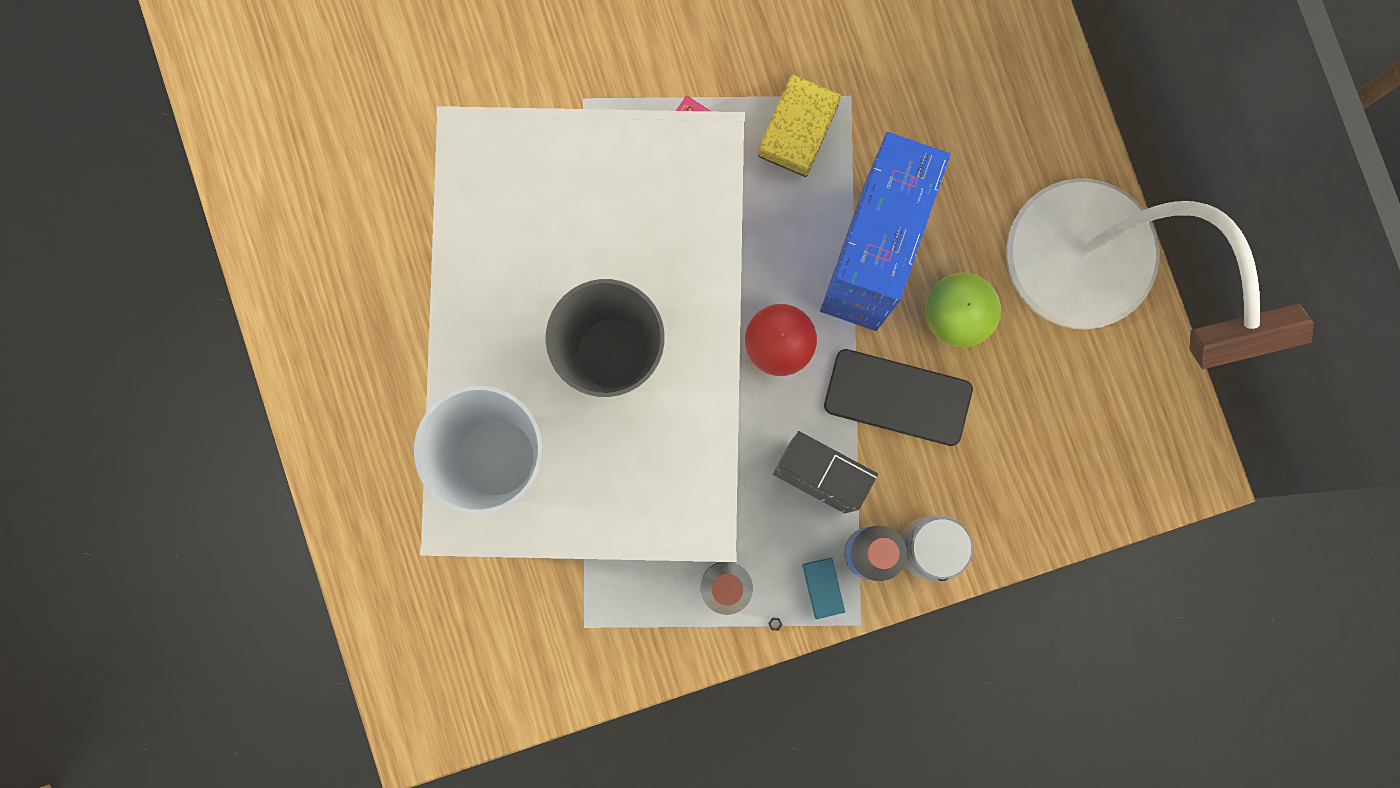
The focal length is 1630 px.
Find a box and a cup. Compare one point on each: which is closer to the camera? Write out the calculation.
Box: at (825, 473), depth ≈ 154.1 cm
Cup: at (478, 449), depth ≈ 122.5 cm
Comparison: 122.5 < 154.1
Closer: cup
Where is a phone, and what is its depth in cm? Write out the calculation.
Location: (898, 397)
Edge pixels: (830, 379), (966, 415)
Span in the image = √((966 − 830)² + (415 − 379)²) = 141 px
Actual span ≈ 14.8 cm
Depth = focal length × actual span ÷ span in the image = 1630 × 14.8 ÷ 141 = 171.1 cm
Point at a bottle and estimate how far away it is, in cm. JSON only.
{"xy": [726, 588], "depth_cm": 153.9}
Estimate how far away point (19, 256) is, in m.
2.52
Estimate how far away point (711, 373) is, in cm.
123.4
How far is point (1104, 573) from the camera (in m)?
2.46
